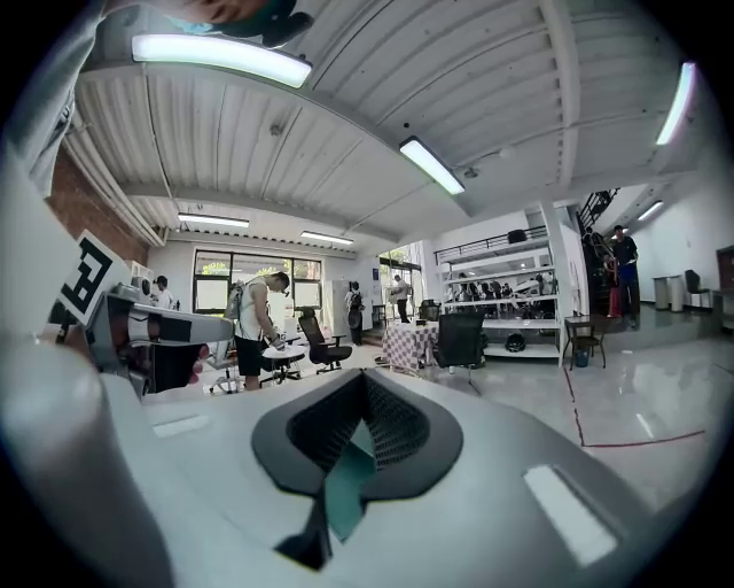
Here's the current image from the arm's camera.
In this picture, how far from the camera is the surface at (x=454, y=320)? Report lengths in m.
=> Somewhere near 1.64 meters.
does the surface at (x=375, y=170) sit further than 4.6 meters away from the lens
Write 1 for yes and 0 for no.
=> 0
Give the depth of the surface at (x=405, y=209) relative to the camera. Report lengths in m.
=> Depth: 3.12 meters.
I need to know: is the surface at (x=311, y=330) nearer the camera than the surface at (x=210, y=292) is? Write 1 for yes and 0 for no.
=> 1
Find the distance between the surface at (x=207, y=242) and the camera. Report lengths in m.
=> Roughly 3.24 meters.
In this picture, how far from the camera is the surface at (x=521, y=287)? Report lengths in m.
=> The depth is 2.11 meters.
